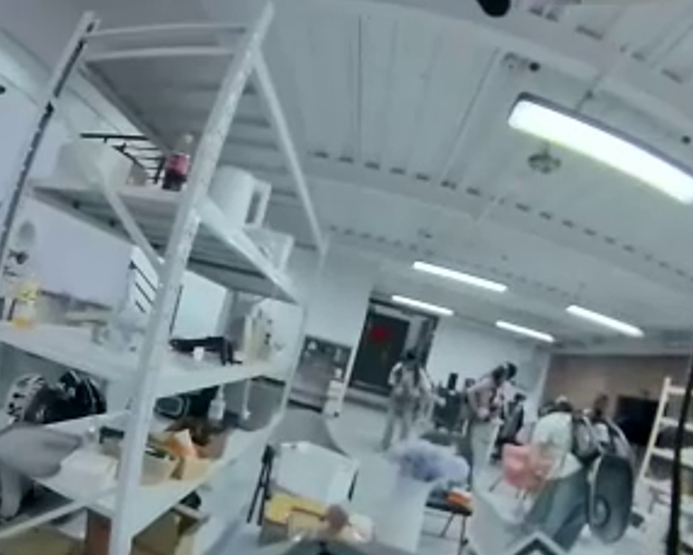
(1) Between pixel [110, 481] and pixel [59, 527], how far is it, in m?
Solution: 0.717 m.
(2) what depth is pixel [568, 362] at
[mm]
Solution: 5418 mm.
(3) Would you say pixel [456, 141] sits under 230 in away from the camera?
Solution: Yep.
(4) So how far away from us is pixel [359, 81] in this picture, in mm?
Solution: 2386 mm.
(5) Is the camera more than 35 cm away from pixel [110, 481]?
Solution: Yep.
